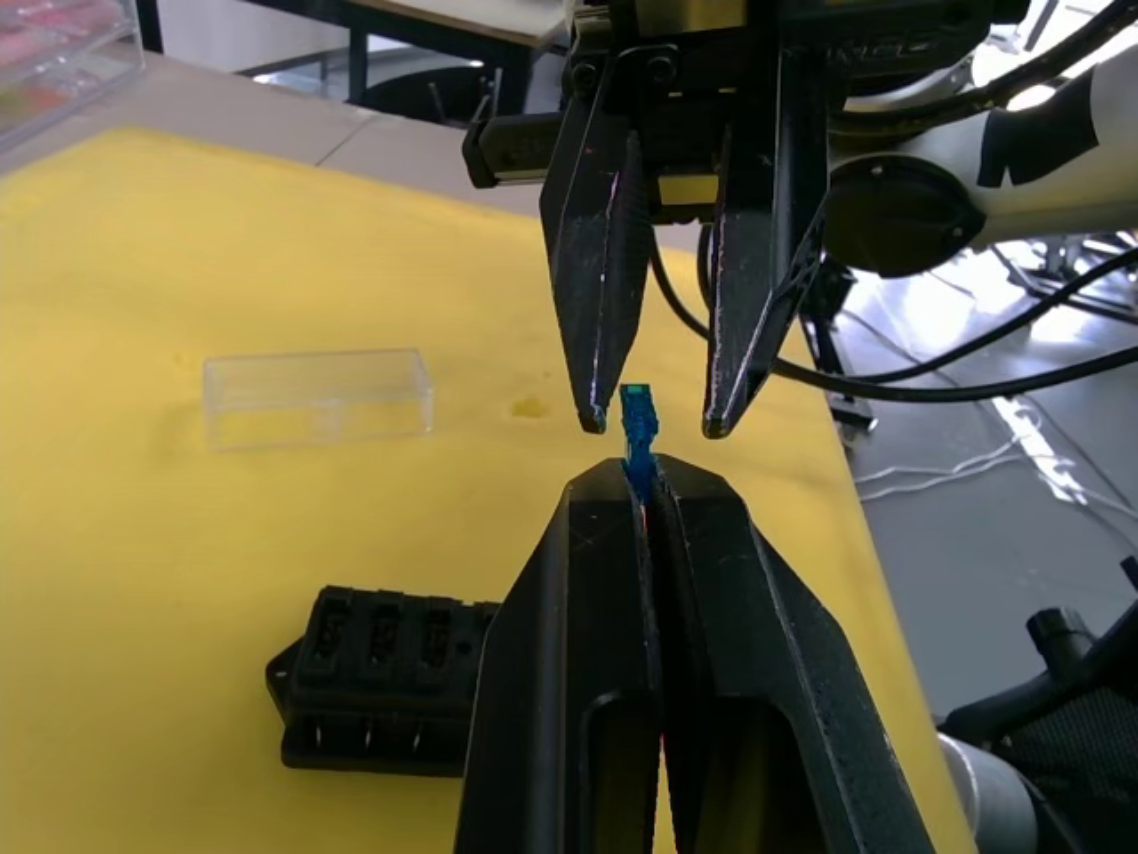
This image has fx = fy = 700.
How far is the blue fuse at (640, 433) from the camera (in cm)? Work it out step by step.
Real span: about 1.5 cm
Edges: (638, 384), (645, 501)
Span in pixels = sqrt((645 - 638)^2 + (501 - 384)^2) = 117 px
Distance from the camera = focal length * real span / span in pixels = 700 * 1.5 / 117 = 9.0 cm
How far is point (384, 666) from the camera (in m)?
0.191
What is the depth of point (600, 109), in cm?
12.9
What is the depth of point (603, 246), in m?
0.110
